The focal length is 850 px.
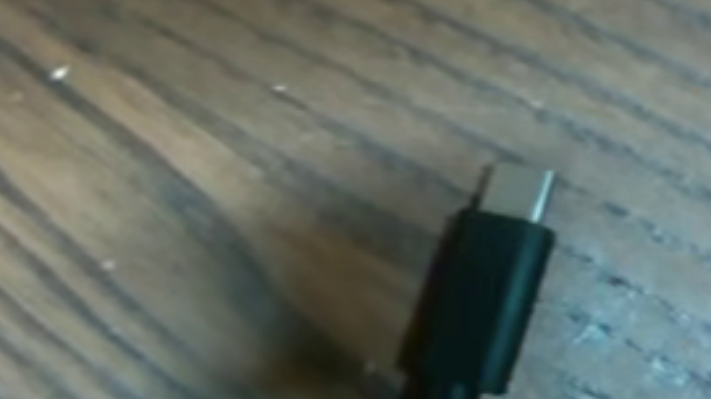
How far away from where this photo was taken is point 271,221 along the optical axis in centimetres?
10.7

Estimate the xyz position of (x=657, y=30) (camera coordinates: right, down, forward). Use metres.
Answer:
(0.039, -0.022, 0.110)

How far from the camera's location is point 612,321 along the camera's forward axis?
104 millimetres

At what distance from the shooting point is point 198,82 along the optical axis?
11.1 centimetres

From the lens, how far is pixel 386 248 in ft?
0.35

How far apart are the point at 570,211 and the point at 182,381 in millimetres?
53

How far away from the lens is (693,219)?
0.10 meters

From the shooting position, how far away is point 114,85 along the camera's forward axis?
0.11 meters

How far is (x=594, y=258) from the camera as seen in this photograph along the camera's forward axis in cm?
10.5

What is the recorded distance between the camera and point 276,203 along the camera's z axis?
0.353 ft

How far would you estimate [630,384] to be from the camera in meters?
0.10

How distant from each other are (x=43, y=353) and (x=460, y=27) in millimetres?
67

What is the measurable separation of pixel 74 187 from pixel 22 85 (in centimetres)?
1.6

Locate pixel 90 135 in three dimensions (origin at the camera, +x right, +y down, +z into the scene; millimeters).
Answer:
(-34, -8, 110)

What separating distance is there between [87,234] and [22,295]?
0.01 metres

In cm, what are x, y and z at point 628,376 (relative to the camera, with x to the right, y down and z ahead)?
(3.3, 2.1, 10.2)

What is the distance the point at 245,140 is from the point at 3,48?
0.116ft

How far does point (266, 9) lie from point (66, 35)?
0.03m
